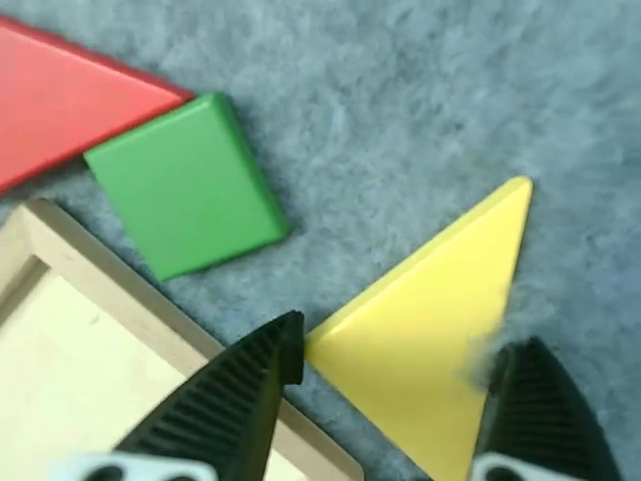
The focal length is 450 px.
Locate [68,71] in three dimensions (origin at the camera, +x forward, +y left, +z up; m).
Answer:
(0.098, 0.057, 0.037)

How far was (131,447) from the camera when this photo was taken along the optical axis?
0.253 ft

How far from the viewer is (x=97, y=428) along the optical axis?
146 mm

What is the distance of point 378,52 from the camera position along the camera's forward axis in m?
0.099

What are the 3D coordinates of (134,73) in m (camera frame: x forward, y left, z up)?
(0.099, 0.043, 0.037)

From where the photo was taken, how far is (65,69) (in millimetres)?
98

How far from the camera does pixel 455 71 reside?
0.098 m

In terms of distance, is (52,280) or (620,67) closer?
(620,67)

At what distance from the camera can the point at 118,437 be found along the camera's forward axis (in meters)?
0.147

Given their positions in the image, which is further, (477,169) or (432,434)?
(432,434)

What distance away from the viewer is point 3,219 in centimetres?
12.5

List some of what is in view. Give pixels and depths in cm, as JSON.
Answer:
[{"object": "green square", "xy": [184, 184], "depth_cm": 10.3}, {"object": "yellow triangle", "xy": [431, 331], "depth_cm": 11.5}]

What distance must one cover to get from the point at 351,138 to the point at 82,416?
0.400 ft

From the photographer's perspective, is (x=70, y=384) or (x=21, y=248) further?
(x=70, y=384)

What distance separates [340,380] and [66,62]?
99mm

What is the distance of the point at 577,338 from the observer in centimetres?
11.9

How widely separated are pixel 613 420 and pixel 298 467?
9.1cm

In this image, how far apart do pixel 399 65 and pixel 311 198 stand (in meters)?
0.037
